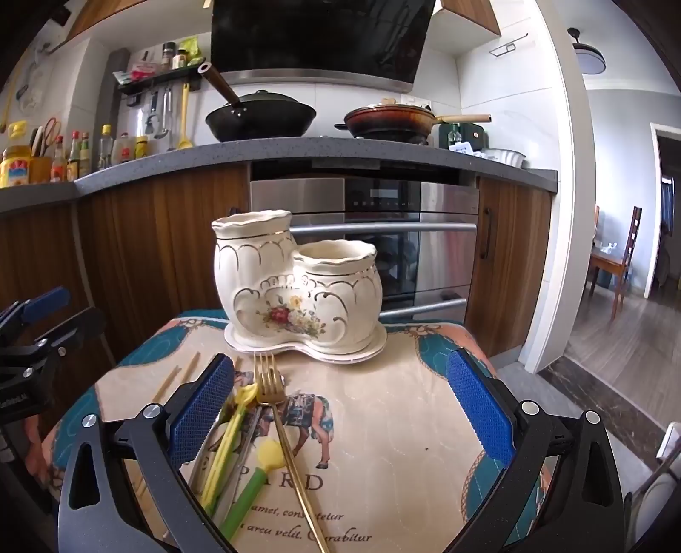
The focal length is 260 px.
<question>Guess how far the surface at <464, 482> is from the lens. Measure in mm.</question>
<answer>122 millimetres</answer>
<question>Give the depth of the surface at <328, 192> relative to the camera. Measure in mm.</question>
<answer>535 millimetres</answer>
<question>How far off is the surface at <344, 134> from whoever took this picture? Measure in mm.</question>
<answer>1011 millimetres</answer>
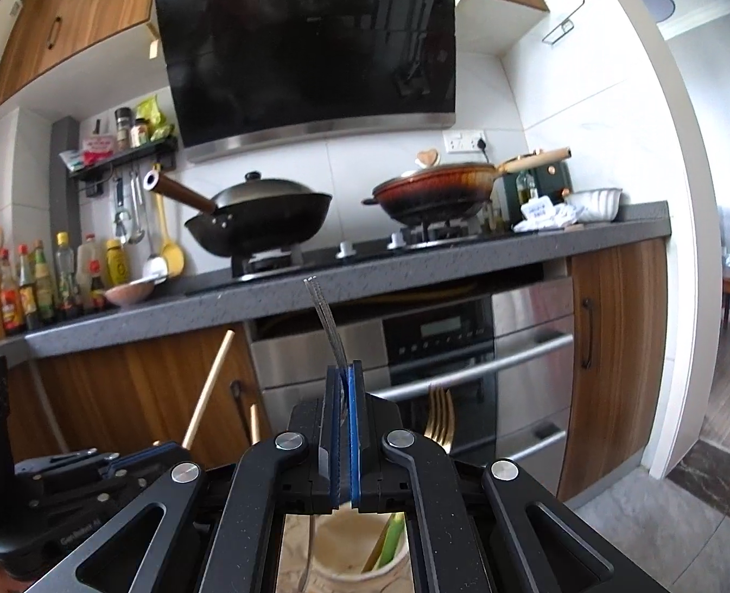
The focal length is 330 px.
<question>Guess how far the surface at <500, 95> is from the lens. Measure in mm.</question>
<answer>1081 millimetres</answer>
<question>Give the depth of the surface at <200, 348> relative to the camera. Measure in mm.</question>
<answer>457 millimetres</answer>
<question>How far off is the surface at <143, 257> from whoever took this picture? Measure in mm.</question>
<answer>905 millimetres</answer>
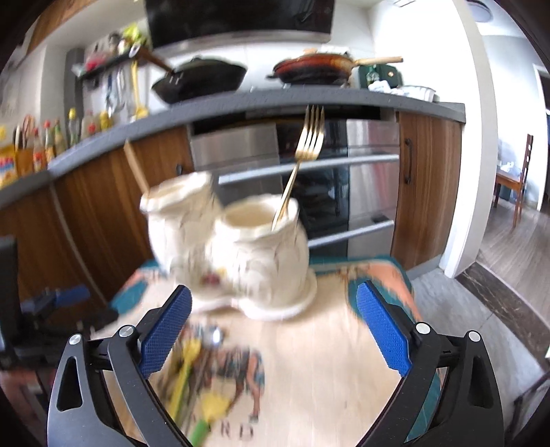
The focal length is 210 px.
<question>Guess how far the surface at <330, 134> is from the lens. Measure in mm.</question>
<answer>490 millimetres</answer>
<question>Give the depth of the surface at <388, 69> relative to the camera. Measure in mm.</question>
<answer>730 millimetres</answer>
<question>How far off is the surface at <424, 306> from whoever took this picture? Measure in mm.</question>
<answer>719 millimetres</answer>
